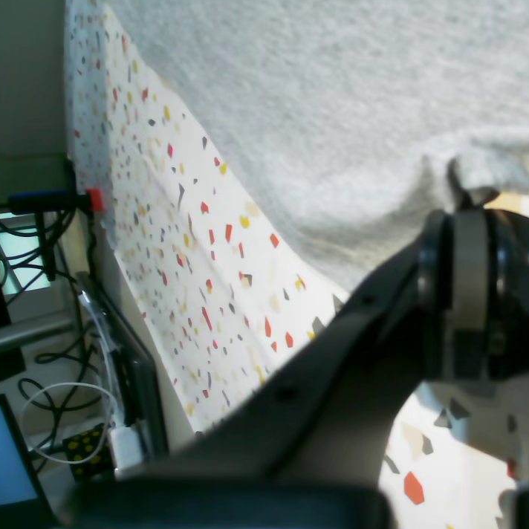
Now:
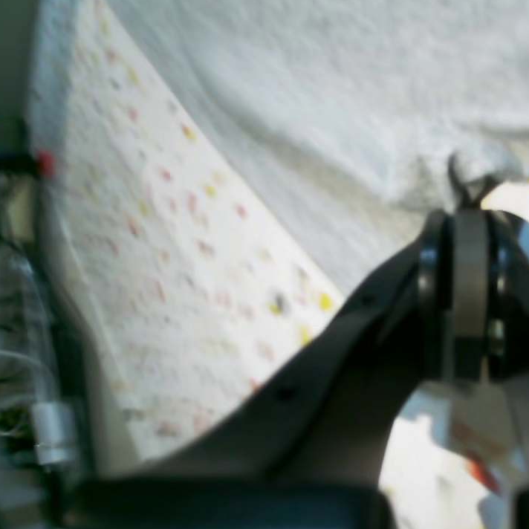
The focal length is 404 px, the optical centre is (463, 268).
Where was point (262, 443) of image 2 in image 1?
on the gripper
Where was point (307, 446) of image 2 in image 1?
on the gripper
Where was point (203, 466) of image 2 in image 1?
on the gripper
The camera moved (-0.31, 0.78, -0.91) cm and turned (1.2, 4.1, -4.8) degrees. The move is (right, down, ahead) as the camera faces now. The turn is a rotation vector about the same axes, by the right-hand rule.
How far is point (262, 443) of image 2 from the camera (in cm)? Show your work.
Same point in image 1: it moves with the camera, so can't triangulate
Depth by eye ≈ 5.4 cm
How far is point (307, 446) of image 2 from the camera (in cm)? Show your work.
Same point in image 1: it moves with the camera, so can't triangulate
Depth by eye ≈ 5.8 cm
